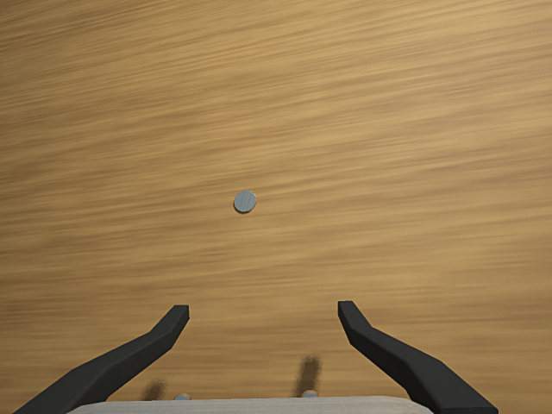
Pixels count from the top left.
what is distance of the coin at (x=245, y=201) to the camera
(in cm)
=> 23.1
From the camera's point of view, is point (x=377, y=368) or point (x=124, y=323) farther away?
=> point (x=124, y=323)
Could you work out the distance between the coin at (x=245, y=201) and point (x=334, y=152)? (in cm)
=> 8.0
